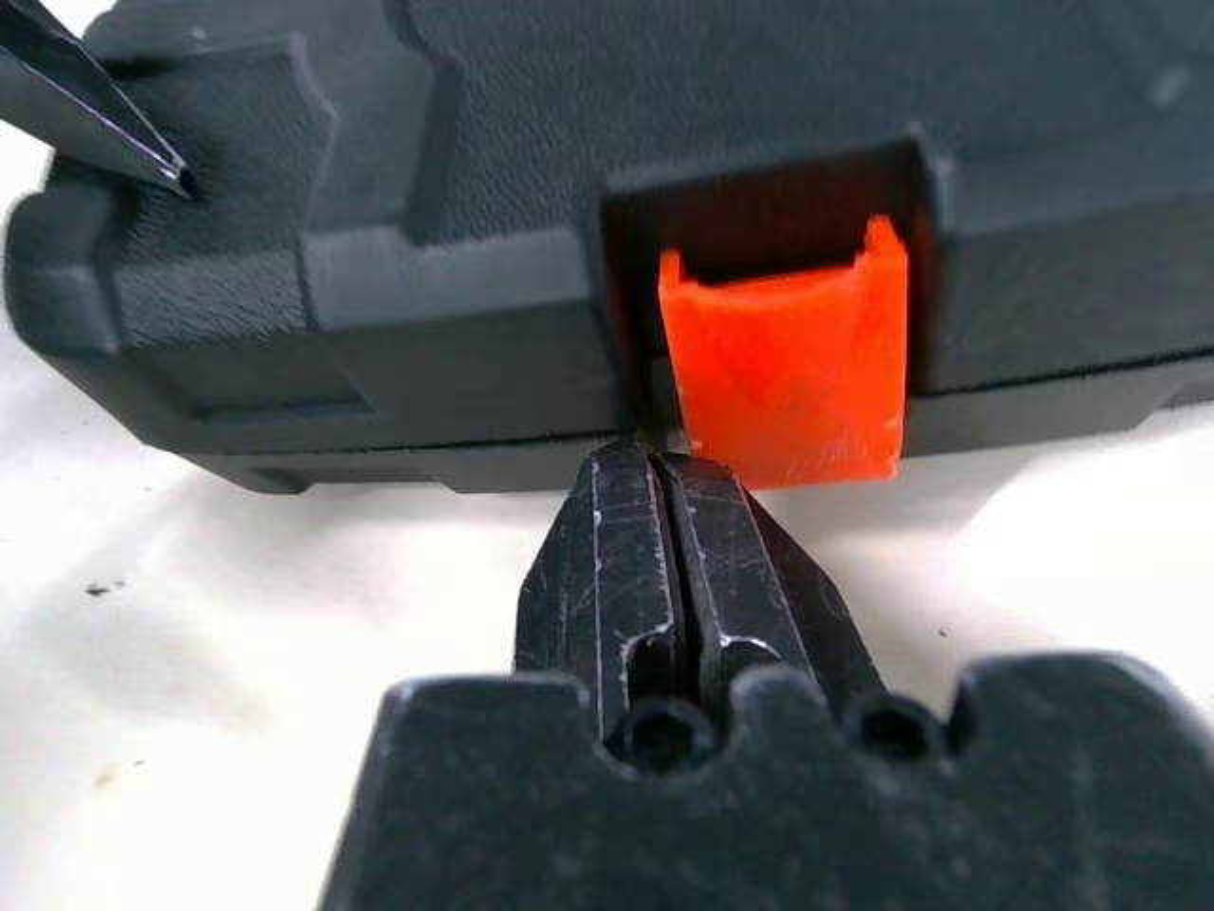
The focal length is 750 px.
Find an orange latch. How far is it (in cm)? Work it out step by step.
Position in the image: (790, 361)
Edges: (677, 382), (906, 343)
Span in pixels = sqrt((906 - 677)^2 + (382 - 343)^2) = 232 px
Physical span ≈ 2.7 cm
Distance = focal length * physical span / span in pixels = 750 * 2.7 / 232 = 8.7 cm
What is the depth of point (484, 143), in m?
0.097
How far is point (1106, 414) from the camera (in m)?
0.110
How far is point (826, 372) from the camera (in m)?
0.090
